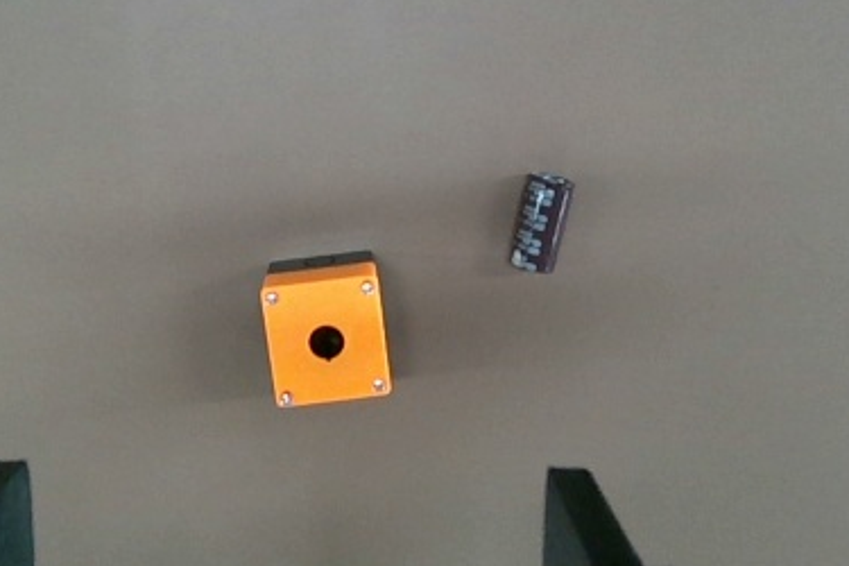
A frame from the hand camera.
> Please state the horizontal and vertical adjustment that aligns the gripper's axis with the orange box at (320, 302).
Left 0.3 in and down 2.5 in
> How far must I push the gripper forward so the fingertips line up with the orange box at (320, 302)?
Around 14.4 in
